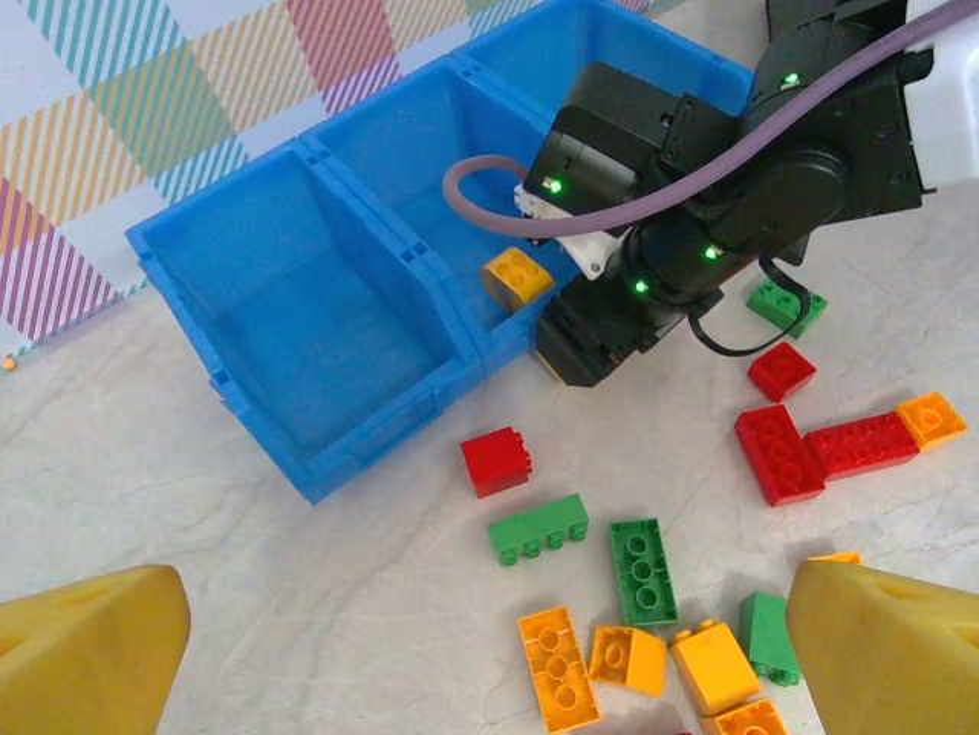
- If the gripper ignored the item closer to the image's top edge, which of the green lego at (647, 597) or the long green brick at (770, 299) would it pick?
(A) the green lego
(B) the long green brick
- (A)
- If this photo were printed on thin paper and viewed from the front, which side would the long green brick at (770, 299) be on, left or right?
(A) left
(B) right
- (B)
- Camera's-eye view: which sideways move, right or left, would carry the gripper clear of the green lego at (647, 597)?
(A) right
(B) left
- (B)
